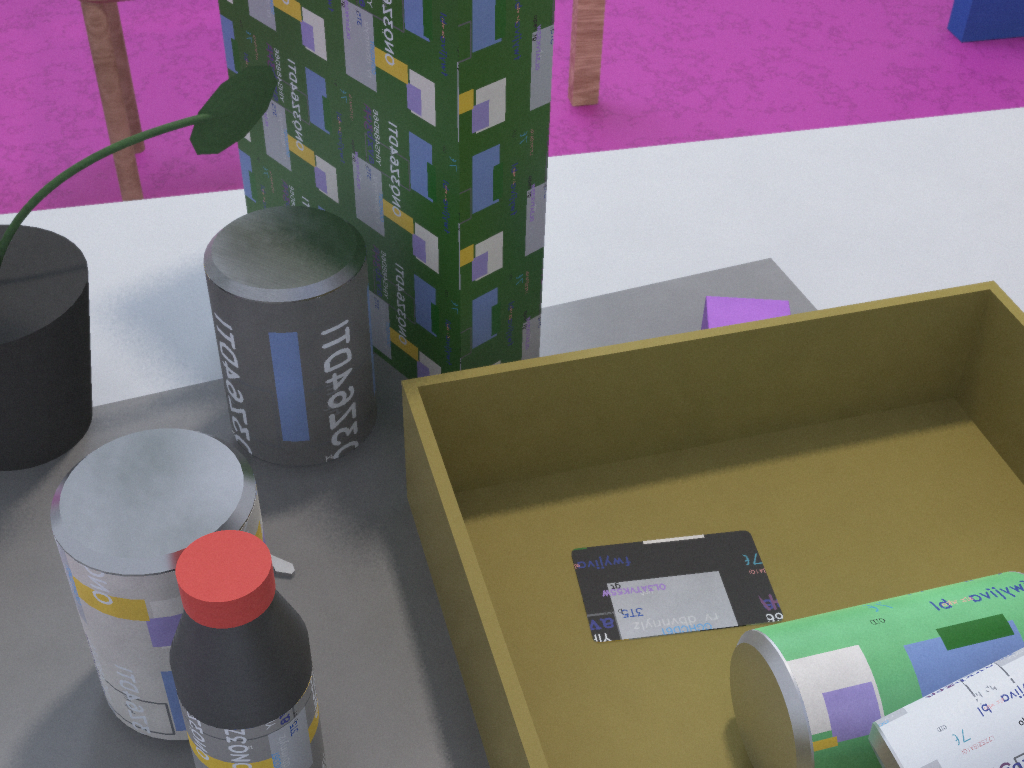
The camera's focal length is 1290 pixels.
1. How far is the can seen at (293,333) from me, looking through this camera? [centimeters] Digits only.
57.7
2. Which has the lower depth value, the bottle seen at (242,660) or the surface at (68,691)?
bottle seen at (242,660)
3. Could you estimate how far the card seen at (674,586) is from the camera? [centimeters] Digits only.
58.0
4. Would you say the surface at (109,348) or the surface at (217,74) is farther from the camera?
surface at (217,74)
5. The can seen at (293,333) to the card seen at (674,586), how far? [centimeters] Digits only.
20.5
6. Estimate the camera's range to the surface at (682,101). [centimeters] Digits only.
226.9
